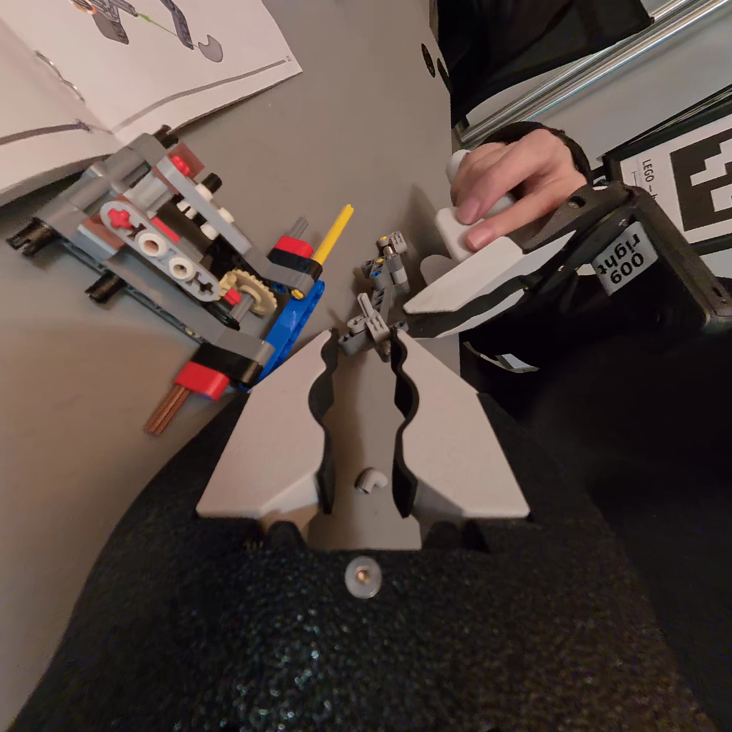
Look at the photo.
<question>camera to the spot at pixel (690, 423) distance pls
Use centimetres. A rough figure will do. Don't use digits.</question>
<answer>twenty-three centimetres</answer>
<question>camera to the spot at pixel (684, 334) distance pls
Use centimetres. A rough figure will do. Don't use digits.</question>
<answer>eighteen centimetres</answer>
<question>camera to the spot at pixel (304, 93) distance pls
Use centimetres. A rough figure will do. Don't use digits.</question>
<answer>eighteen centimetres</answer>
